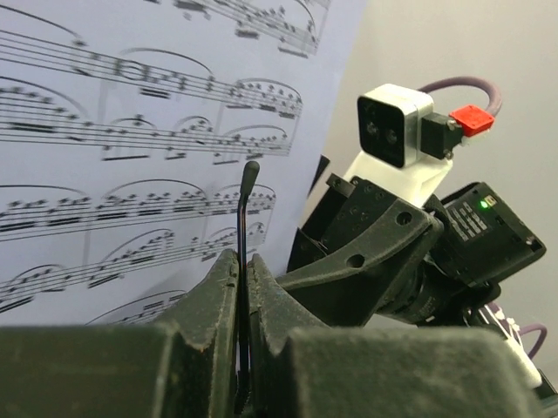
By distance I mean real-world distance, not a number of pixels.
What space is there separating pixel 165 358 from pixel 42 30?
90 mm

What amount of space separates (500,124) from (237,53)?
0.635 metres

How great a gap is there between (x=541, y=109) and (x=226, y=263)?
66.8cm

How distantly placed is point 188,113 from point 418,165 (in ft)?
0.537

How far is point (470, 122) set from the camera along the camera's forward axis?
0.752 ft

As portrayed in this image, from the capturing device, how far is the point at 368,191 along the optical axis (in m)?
0.238

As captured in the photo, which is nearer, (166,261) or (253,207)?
(166,261)

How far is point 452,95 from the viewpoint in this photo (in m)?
0.653

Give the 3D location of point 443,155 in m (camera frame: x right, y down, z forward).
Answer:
(0.096, -0.032, 0.231)

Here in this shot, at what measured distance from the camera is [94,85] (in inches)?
3.91

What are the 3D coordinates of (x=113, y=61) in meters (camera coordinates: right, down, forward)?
(-0.046, -0.041, 0.101)

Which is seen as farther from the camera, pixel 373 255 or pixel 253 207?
pixel 373 255

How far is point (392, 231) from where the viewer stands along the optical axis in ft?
0.664

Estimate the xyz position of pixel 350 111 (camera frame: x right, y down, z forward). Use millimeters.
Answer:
(138, -191, 750)

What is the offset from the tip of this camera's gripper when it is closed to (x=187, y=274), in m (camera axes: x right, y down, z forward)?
(-0.024, 0.009, 0.007)

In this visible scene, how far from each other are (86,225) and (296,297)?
0.386 ft

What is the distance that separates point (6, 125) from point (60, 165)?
0.016 meters

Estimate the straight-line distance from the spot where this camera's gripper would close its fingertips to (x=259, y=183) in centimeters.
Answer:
3.8

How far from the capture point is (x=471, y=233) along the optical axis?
0.850 feet

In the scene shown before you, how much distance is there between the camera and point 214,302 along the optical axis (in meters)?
0.089

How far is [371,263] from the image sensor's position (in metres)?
0.195

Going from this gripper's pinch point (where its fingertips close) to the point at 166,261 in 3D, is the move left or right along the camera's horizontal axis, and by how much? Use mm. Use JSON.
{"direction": "left", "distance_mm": 29}

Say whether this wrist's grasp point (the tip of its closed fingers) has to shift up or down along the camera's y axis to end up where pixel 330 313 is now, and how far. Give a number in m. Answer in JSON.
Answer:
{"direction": "down", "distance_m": 0.039}

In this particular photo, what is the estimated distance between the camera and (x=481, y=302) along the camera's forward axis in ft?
0.970

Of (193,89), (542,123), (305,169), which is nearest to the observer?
(193,89)

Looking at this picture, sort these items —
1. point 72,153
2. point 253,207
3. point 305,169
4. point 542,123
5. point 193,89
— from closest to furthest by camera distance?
point 72,153
point 193,89
point 253,207
point 305,169
point 542,123

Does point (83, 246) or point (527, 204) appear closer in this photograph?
point (83, 246)
